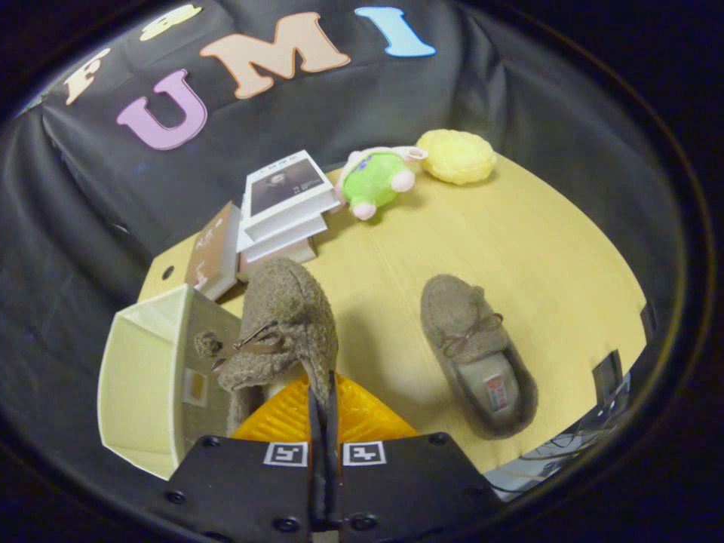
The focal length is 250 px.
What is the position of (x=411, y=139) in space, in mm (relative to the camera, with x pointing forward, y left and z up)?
(713, -183, 504)

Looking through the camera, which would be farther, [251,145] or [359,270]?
[251,145]

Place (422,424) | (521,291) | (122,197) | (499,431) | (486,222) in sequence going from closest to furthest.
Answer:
1. (499,431)
2. (422,424)
3. (521,291)
4. (486,222)
5. (122,197)

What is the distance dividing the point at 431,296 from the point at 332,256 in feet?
0.689

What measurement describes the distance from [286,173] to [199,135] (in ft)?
1.457

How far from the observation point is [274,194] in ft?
1.345

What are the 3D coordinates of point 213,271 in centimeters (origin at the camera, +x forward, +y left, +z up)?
(37.1, 25.3, 0.3)

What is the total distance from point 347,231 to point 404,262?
0.140 m

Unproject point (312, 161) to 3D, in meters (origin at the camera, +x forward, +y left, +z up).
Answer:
(0.479, 0.098, 0.274)

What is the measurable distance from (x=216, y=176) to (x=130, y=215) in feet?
1.382

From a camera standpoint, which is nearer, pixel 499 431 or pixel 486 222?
pixel 499 431

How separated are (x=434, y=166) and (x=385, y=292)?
32.5 centimetres

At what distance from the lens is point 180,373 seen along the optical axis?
0.158 m

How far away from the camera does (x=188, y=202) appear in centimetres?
70.8

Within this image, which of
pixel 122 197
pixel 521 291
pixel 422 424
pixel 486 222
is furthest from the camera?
pixel 122 197

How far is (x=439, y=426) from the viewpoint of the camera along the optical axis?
218 mm

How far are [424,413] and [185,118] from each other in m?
0.994

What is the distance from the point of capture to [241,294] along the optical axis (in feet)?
1.367

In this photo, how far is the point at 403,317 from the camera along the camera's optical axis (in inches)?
12.74

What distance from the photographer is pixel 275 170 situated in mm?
506

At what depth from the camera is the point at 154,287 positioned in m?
0.563

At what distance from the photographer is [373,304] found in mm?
349

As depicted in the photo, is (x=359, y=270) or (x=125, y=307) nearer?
(x=359, y=270)
